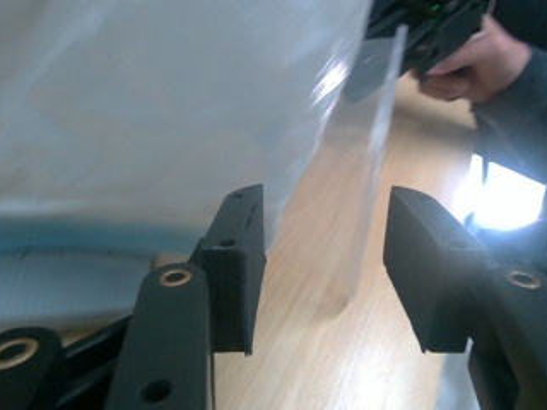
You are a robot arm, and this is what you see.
Depth estimate for the surface at (402, 163), please.
a: 34 cm b: 64 cm

a

Please report the distance between the lens and the surface at (325, 79).
a: 3 cm b: 17 cm c: 5 cm d: 10 cm

d

The surface at (421, 163) is how far from the surface at (424, 388)?
a: 40 cm b: 11 cm c: 21 cm d: 74 cm

c

How far is the surface at (527, 17) away from the surface at (323, 236)?
a: 56 cm b: 13 cm c: 116 cm d: 27 cm

c

